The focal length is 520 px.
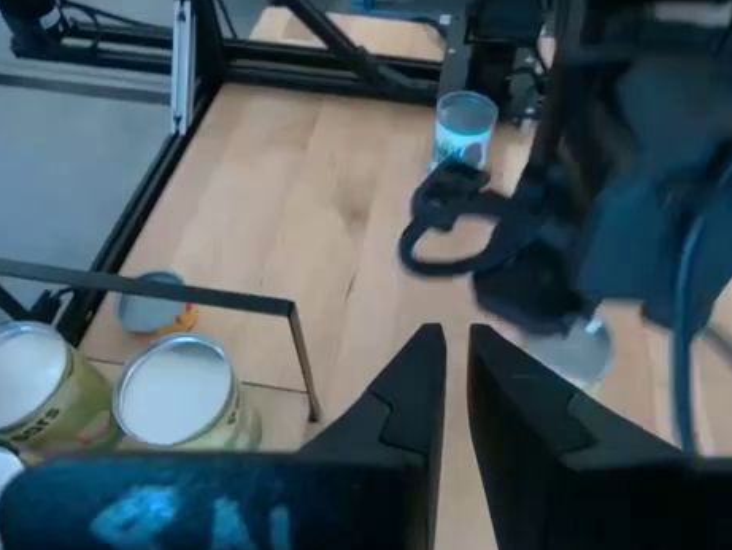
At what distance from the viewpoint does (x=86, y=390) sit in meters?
0.338

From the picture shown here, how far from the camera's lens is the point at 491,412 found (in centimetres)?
8.6

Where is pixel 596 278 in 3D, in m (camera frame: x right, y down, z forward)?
(0.084, 0.001, 0.182)

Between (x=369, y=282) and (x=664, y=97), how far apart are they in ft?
1.215

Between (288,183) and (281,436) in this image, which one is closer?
(281,436)

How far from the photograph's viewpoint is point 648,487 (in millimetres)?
42

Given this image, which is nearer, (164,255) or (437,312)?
(437,312)

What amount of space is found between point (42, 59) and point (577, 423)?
2.892 feet

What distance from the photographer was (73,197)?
166.5 cm

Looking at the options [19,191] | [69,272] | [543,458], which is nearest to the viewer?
[543,458]

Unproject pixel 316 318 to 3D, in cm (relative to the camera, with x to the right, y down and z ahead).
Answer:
(-4.6, 4.1, 49.3)

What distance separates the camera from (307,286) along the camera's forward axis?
1.685 ft

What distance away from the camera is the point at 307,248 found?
53.9 cm

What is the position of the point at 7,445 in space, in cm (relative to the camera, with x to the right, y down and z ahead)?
(-20.8, 9.9, 31.3)

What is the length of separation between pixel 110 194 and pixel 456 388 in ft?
5.049

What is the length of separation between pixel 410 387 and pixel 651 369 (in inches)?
18.00

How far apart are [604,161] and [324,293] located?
366 mm

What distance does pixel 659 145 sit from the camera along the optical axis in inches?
6.15

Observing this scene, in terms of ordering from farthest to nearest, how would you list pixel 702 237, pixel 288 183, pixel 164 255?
pixel 288 183, pixel 164 255, pixel 702 237

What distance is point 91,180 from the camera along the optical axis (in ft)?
5.607

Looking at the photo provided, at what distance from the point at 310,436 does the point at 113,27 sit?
2.164 feet

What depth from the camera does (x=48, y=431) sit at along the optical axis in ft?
1.055

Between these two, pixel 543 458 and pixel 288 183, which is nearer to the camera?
pixel 543 458
